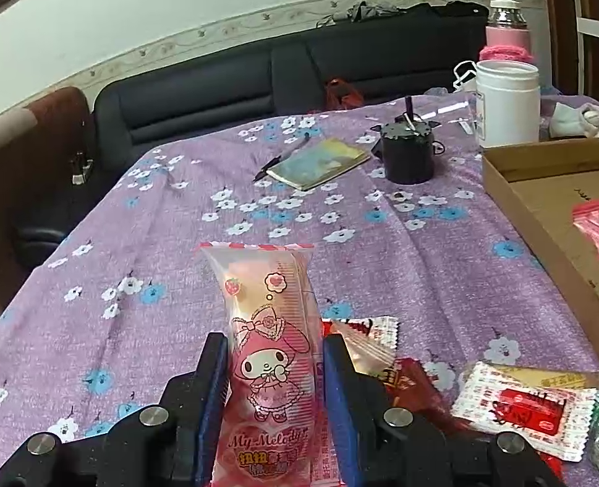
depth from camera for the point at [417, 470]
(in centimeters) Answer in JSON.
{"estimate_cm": 6.2}
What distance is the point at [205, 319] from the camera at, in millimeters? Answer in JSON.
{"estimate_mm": 278}
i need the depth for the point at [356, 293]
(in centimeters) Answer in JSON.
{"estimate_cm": 27.3}
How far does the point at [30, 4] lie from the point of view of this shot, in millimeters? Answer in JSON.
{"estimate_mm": 1275}
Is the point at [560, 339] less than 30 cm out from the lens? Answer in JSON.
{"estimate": true}
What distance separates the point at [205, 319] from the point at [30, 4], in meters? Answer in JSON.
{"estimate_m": 2.059}
